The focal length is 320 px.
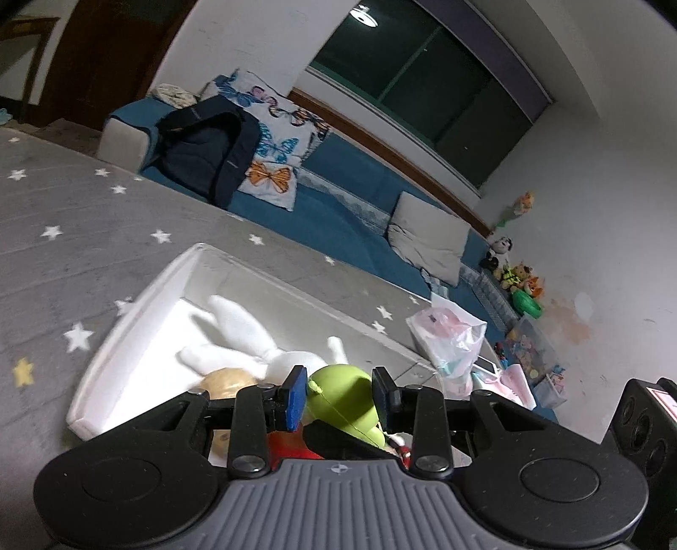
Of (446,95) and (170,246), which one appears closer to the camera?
(170,246)

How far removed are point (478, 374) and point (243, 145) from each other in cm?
104.4

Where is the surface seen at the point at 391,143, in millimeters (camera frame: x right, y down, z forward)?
(394, -1214, 2253)

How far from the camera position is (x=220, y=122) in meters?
0.95

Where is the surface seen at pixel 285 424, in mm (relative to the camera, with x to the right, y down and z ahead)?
(-20, 45, 104)

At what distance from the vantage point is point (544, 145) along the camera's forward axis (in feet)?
7.33

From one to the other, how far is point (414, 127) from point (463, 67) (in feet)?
2.46

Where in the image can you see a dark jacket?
(207, 148)

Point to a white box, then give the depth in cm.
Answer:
(127,334), 16.0 cm

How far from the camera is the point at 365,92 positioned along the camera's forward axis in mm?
2129

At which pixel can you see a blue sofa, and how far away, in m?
(339, 203), 1.825 m

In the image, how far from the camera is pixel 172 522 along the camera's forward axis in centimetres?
3.8

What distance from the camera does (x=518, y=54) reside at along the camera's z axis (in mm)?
1875

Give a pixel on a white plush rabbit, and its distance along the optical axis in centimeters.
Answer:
(250,334), 25.9 centimeters

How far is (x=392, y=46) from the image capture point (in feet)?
6.14

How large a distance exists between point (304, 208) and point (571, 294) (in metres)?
1.88

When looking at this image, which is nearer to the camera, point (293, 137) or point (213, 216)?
point (213, 216)

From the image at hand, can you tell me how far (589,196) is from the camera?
5.844 feet

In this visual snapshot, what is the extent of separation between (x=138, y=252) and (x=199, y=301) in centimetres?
10.1

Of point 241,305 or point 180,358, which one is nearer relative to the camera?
point 180,358

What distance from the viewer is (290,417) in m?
0.11
